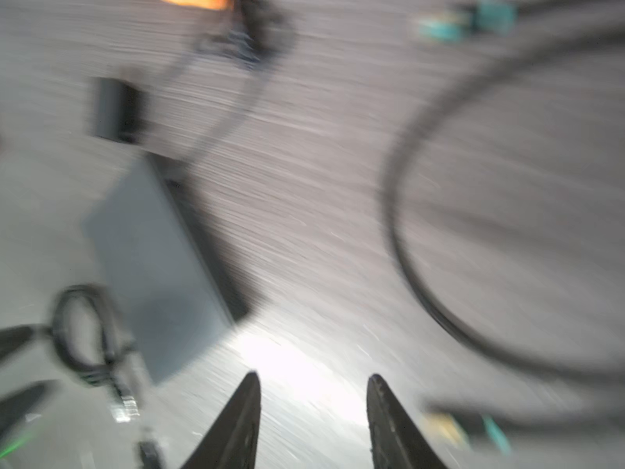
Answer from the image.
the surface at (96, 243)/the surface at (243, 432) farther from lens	surface at (96, 243)
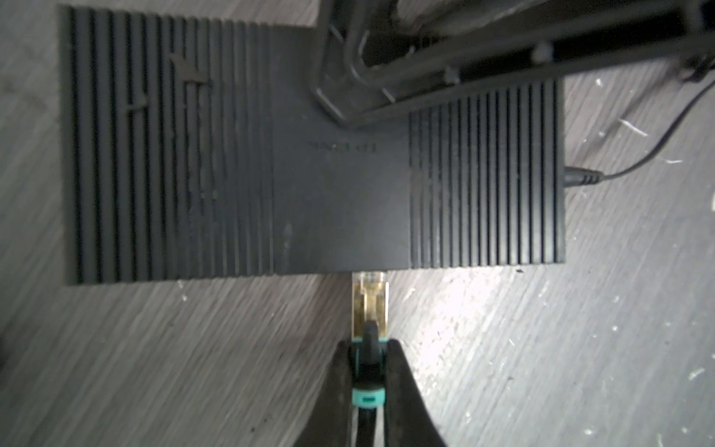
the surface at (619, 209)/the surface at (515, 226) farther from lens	surface at (619, 209)
